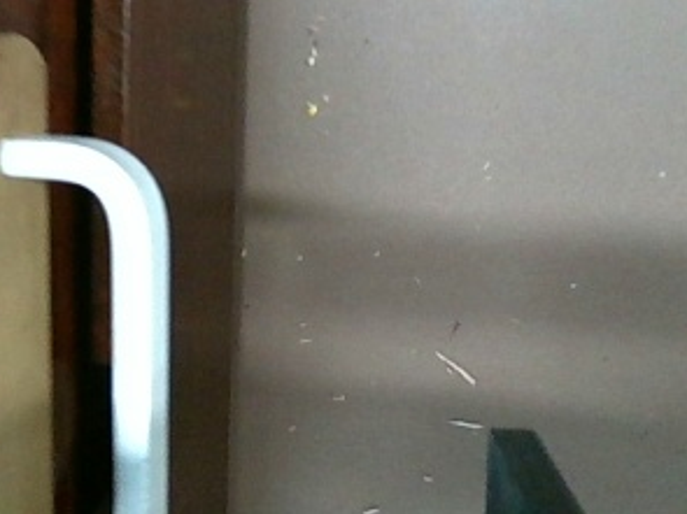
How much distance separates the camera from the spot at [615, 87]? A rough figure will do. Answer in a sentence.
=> From the lens, the spot at [615, 87] is about 31 cm away.
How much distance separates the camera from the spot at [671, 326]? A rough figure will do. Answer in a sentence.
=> From the lens, the spot at [671, 326] is about 32 cm away.
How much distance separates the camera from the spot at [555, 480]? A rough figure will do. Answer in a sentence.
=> From the lens, the spot at [555, 480] is about 14 cm away.
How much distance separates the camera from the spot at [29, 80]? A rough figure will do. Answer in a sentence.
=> From the lens, the spot at [29, 80] is about 17 cm away.
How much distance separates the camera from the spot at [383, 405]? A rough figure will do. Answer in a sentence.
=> From the lens, the spot at [383, 405] is about 35 cm away.
